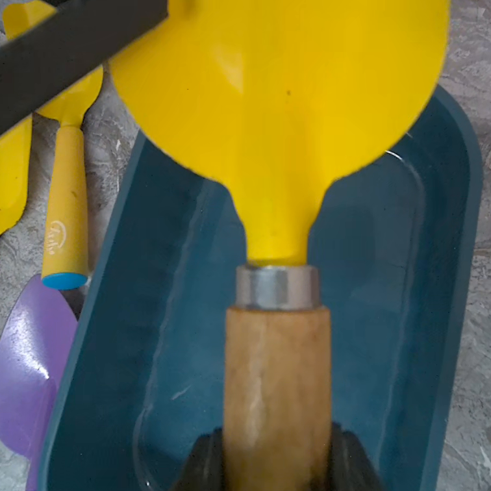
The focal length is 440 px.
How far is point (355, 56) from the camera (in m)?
0.089
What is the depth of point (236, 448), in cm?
7.8
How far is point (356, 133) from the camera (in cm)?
9.2
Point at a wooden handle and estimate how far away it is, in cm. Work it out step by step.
Position in the image: (275, 422)
Opposite edges: (223, 454), (328, 454)
Span in pixels = 328 - 223 = 105 px
Physical span ≈ 1.9 cm
Distance from the camera = focal length · physical span / span in pixels = 440 · 1.9 / 105 = 8.0 cm
